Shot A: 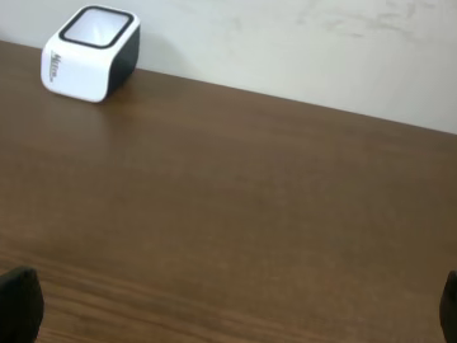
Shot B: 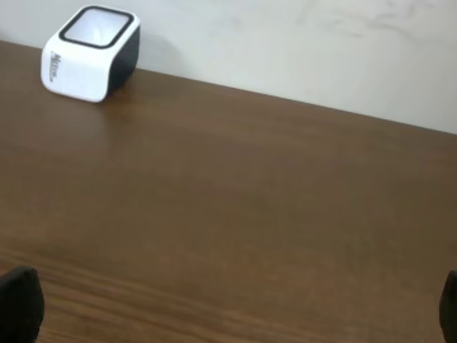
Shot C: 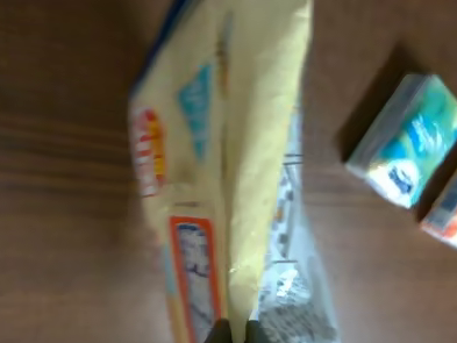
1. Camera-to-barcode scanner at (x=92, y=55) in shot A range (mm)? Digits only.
495
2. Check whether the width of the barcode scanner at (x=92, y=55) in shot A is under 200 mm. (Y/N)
Y
